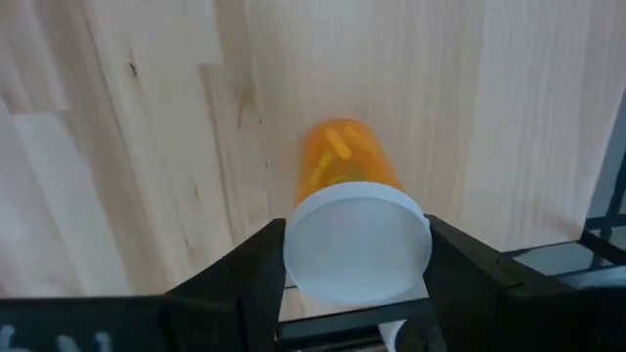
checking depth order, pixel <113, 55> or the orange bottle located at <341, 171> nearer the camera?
The orange bottle located at <341, 171>.
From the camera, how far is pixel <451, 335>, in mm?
Approx. 80 mm.
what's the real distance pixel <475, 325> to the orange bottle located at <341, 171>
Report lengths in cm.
Approx. 5.7 cm.
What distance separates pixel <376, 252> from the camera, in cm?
Approx. 9.1 cm.
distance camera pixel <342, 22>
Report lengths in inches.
Approx. 5.2 in.
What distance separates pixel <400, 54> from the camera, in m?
Approx. 0.142 m.
